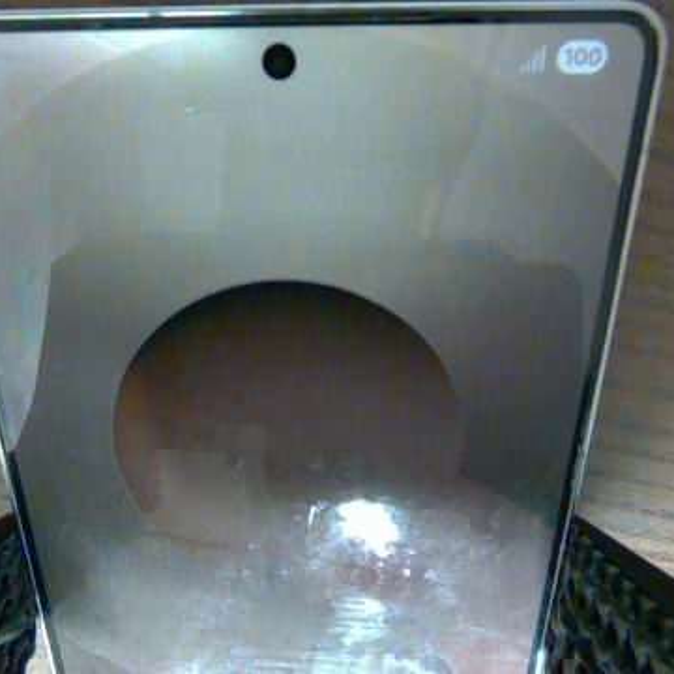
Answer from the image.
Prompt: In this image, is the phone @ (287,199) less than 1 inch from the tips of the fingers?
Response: No.

